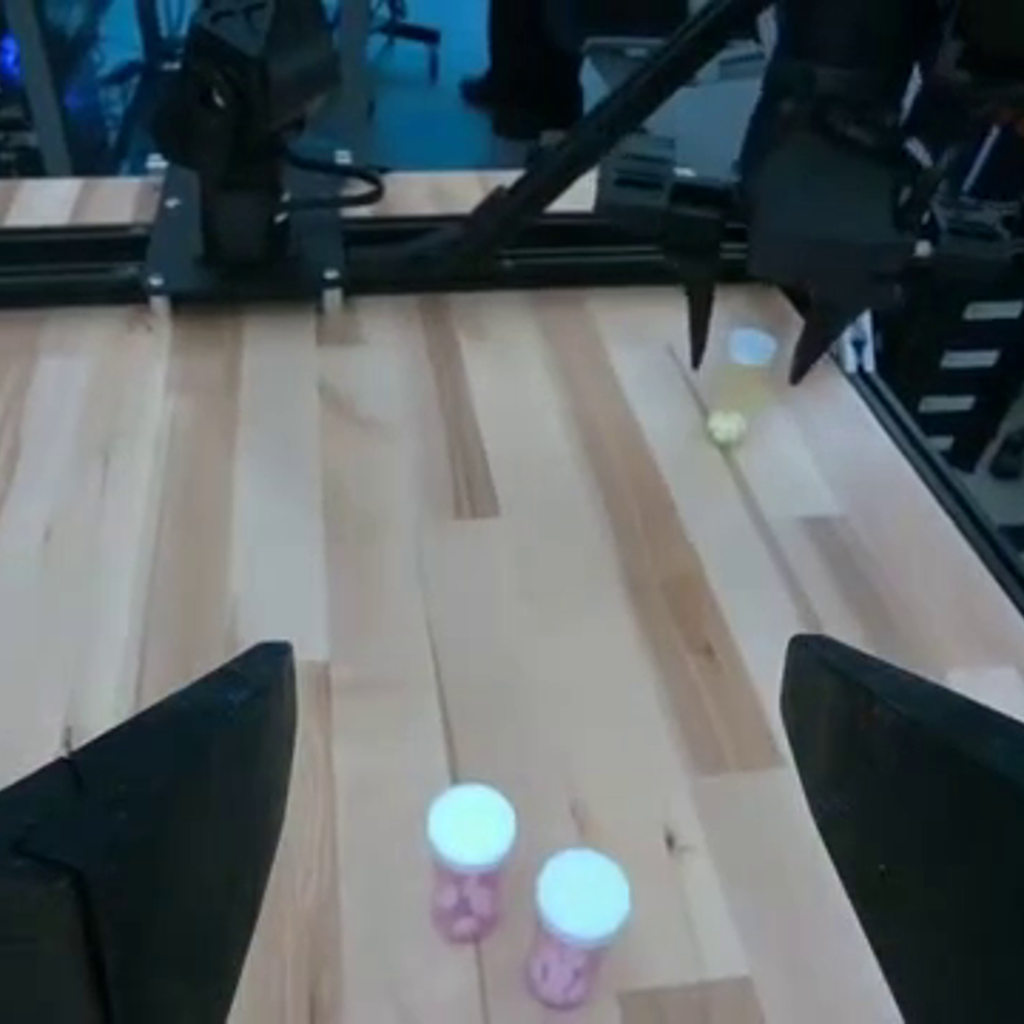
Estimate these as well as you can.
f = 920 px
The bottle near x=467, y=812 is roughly 2.1 centimeters across.
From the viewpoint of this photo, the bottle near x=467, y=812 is 27.4 centimeters away.
